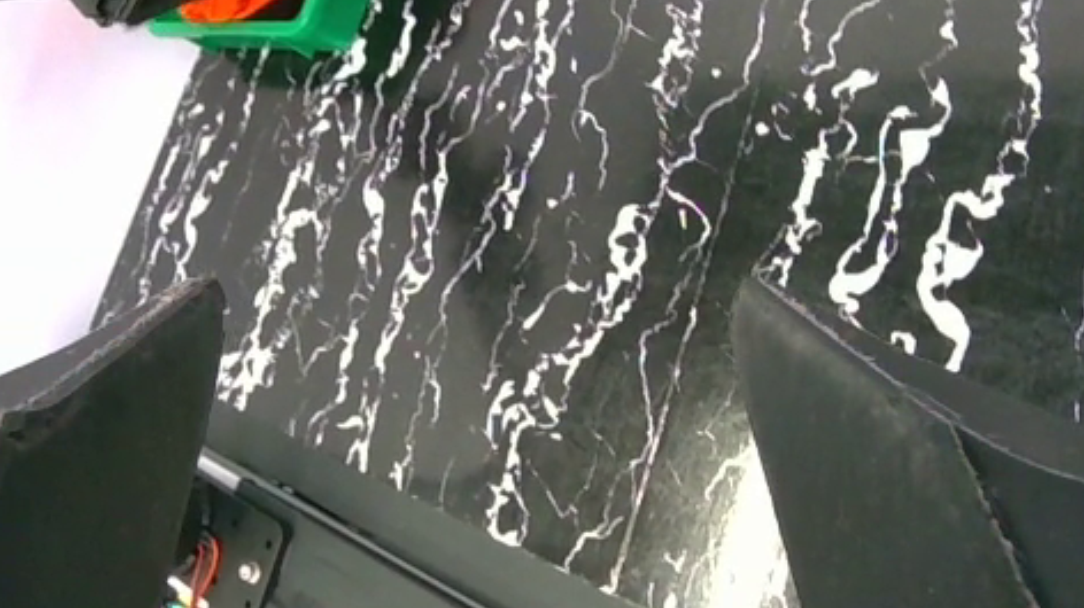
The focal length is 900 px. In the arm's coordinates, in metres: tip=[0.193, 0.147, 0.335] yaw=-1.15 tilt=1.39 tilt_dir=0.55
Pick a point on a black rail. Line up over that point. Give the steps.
Black rail: pixel (432, 590)
Where the gripper would land: (940, 505)
Gap right in the image ~ -0.279 m
Gap up in the image ~ -0.022 m
Image right, in the arm's axes = (cos(yaw), sin(yaw)) = (cos(-1.15), sin(-1.15)) = (0.408, -0.913)
Image up, in the arm's axes = (-sin(yaw), cos(yaw)) = (0.913, 0.408)
Move = gap right * image right + gap up * image up = -0.279 * (0.408, -0.913) + (-0.022) * (0.913, 0.408) = (-0.134, 0.246) m
New position = tip + move = (0.193, 0.147) + (-0.134, 0.246) = (0.059, 0.393) m
Length of the move = sqrt((-0.134)**2 + 0.246**2) = 0.280 m
Lined up before the move (within 0.02 m)? 0.280 >= 0.02, so no
